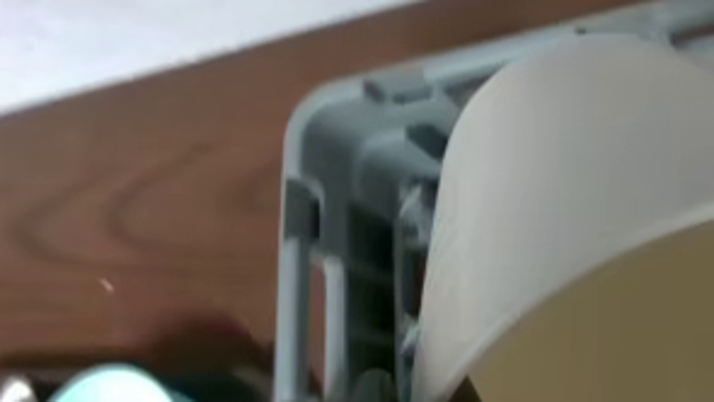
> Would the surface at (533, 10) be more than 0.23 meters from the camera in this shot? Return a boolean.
true
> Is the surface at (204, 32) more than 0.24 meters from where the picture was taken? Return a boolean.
true
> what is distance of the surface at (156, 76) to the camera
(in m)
Approximately 0.555 meters.
